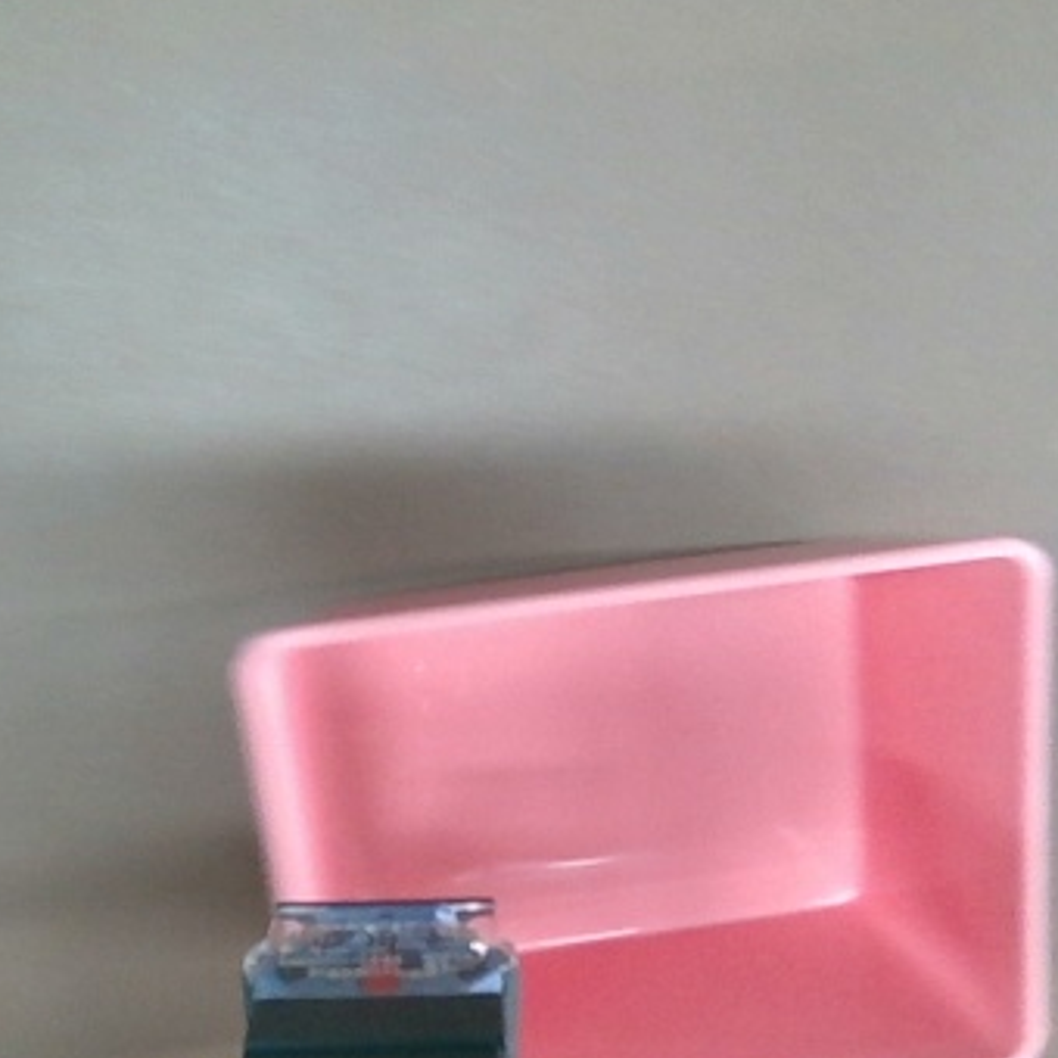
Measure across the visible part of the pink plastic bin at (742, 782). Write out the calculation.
Real span ≈ 14.8 cm
Opposite edges: (278, 898), (1043, 795)
Span in pixels = √((1043 - 278)² + (898 - 795)²) = 772 px
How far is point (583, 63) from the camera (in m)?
0.26
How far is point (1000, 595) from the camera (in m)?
0.23
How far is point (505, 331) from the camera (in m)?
0.27
